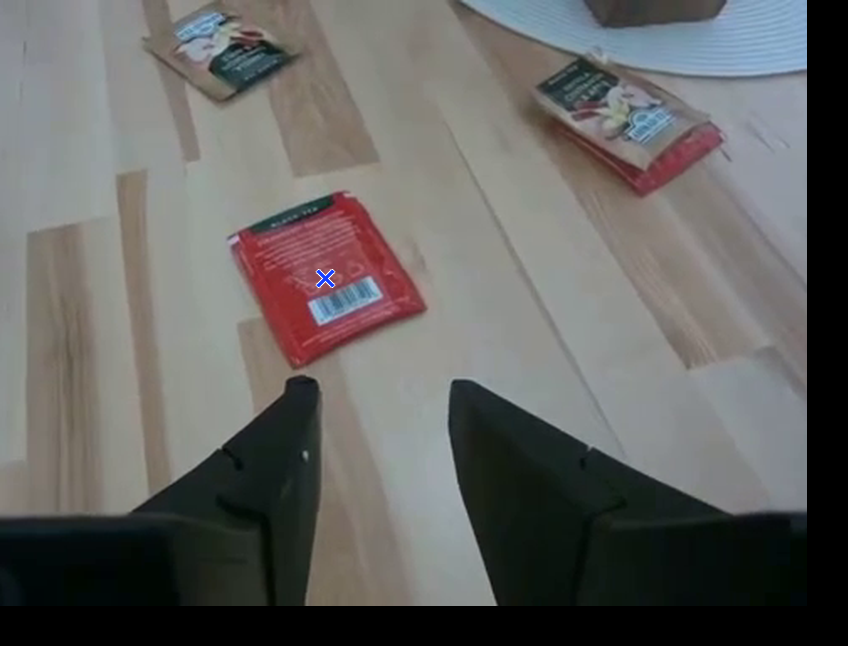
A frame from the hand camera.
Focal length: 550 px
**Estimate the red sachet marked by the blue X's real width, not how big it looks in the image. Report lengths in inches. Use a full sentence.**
The red sachet marked by the blue X measures 2.6 inches across.

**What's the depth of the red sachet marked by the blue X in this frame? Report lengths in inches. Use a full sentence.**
The camera sees the red sachet marked by the blue X at a depth of 9.5 inches.

